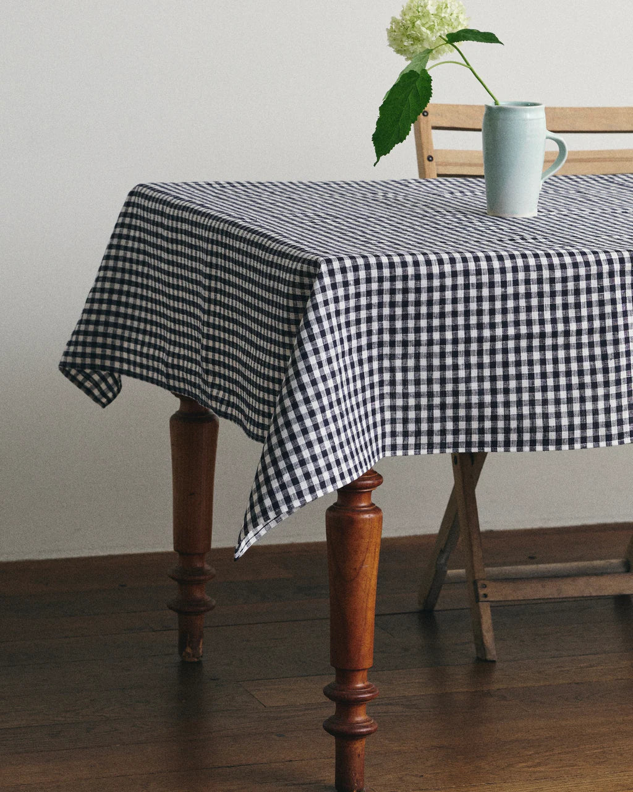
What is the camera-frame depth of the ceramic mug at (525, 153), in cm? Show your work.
Edges: (525, 102), (525, 217)
Actual size across the line of sight ≈ 16.8 cm
Apparent size = 217 - 102 = 115 px
Focal length ≈ 2370 px
Depth = focal length × actual size / apparent size = 2370 × 16.8 / 115 = 346.2 cm
